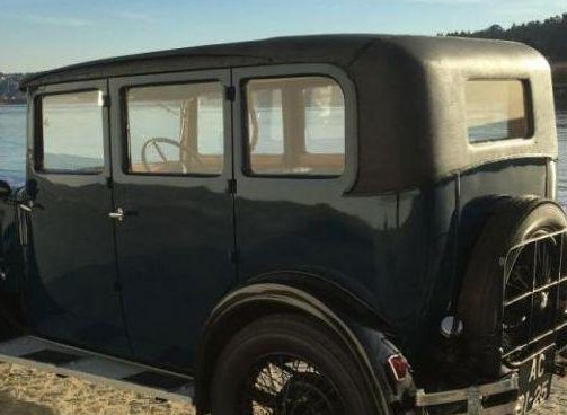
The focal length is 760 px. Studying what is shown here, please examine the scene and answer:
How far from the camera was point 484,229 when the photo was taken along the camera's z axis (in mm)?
3478

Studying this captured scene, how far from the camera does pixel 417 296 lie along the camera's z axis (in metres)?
3.32

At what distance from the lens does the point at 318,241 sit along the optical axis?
351 centimetres

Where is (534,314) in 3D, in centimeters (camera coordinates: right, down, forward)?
(127, 54, 390)

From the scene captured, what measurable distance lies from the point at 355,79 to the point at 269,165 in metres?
0.65

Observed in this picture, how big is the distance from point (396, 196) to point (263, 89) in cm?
91

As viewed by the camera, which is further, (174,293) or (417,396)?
(174,293)

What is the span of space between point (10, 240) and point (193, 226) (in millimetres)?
1861

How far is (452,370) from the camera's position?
3421 millimetres

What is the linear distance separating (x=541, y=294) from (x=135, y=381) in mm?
2164

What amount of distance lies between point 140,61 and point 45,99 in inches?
39.9

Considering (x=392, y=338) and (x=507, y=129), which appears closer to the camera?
(x=392, y=338)

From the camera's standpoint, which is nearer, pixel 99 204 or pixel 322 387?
pixel 322 387

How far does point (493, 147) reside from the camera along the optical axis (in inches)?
147

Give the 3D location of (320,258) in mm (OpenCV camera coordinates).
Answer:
(171, 237, 3504)

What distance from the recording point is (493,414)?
3.32m

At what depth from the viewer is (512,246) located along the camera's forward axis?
3.35 metres

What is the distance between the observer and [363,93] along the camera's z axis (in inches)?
132

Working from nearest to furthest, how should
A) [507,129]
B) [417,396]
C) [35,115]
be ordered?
[417,396] < [507,129] < [35,115]

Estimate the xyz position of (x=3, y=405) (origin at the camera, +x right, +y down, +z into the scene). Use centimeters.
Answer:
(-189, 133, 496)

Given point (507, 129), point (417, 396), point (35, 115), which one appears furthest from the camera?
point (35, 115)

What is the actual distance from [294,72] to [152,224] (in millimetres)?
1212

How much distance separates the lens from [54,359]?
14.8 ft
